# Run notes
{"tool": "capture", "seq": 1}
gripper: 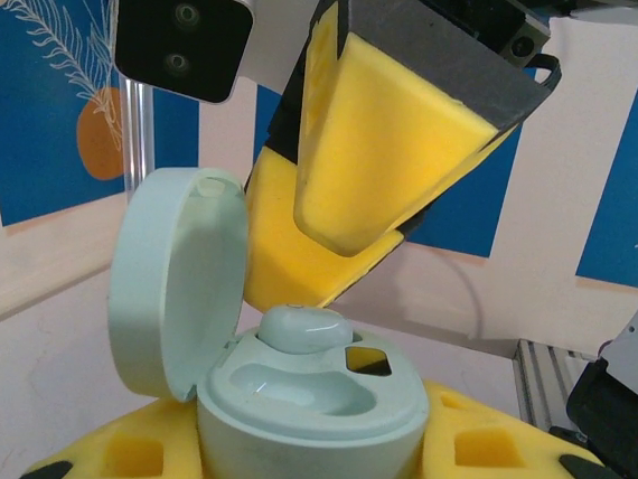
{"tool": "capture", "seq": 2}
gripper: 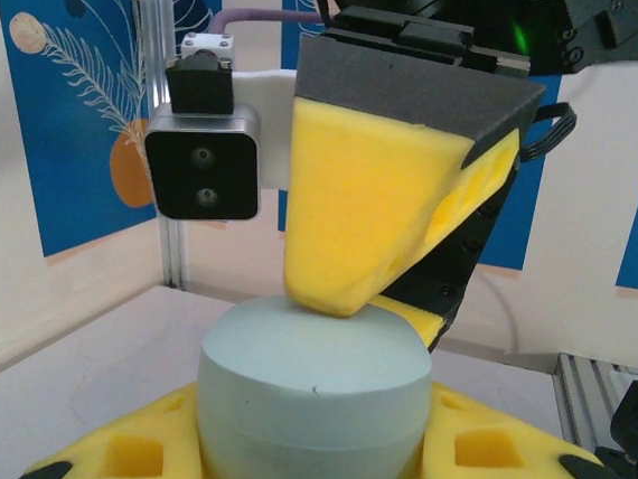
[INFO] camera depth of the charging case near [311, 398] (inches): 2.3
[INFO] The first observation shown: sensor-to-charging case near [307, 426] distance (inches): 2.3
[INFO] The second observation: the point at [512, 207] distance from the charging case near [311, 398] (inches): 26.4
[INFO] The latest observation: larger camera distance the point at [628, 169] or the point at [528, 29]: point at [628, 169]
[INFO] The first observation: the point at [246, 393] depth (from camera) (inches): 2.6
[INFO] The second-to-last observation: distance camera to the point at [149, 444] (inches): 2.6
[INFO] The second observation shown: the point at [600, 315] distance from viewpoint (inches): 25.8
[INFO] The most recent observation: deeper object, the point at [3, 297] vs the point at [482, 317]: point at [482, 317]
